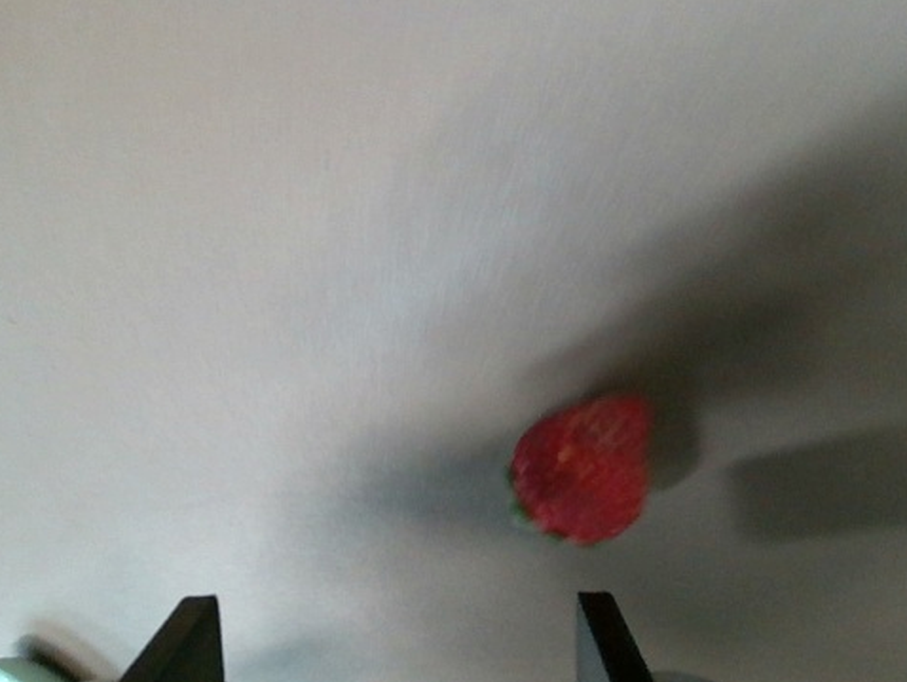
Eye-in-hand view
> Estimate depth: the berry @ (585, 468). Reply in plain English.
Maybe 15.6 cm.
> Tell me if the berry @ (585, 468) is wider than 1 cm. (Y/N)
Y
